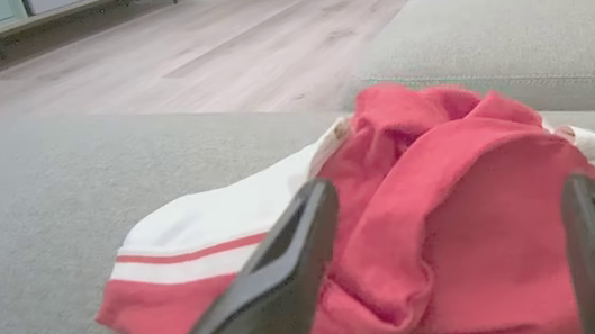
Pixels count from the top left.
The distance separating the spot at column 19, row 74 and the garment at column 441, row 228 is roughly 2.44 meters.
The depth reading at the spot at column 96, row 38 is 2.74 meters.
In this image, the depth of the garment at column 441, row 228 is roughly 0.20 meters.
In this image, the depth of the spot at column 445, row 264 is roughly 0.20 meters.
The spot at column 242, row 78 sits 1.90 meters from the camera.
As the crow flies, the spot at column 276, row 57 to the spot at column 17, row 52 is 1.30 meters.
